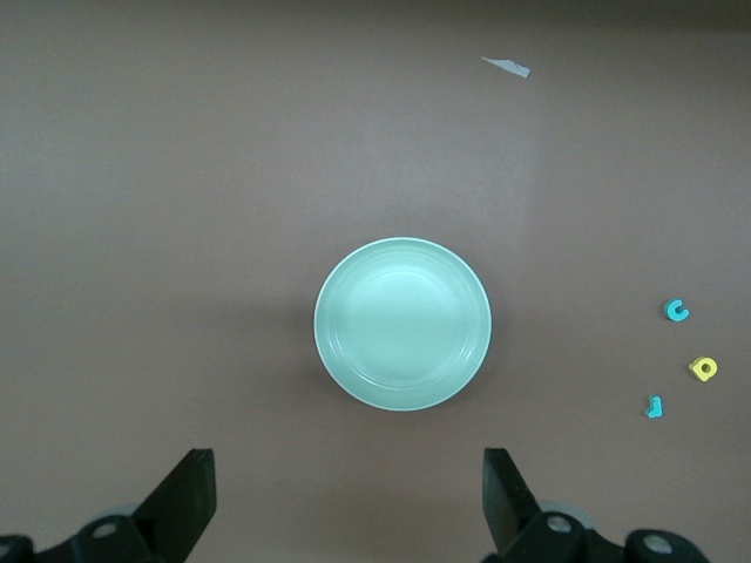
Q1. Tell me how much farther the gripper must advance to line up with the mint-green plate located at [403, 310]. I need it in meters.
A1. 0.366m.

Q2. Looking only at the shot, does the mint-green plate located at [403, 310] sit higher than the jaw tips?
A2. Yes.

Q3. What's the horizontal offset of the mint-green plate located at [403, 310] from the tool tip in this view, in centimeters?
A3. Right by 3.7cm.

